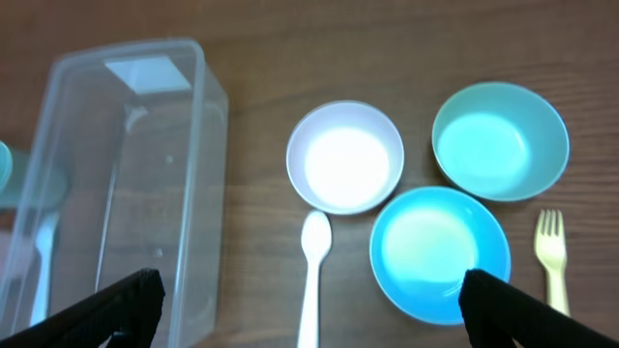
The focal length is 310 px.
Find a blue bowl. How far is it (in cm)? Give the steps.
Position in the image: (437, 238)
Edge pixels: (387, 297), (484, 208)
Apparent size = √((484 − 387)² + (297 − 208)²) = 132 px
Real size ≈ 12.5 cm
Depth = focal length × real size / apparent size = 310 × 12.5 / 132 = 29.4 cm
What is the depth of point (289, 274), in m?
0.347
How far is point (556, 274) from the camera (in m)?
0.293
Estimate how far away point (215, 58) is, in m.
0.454
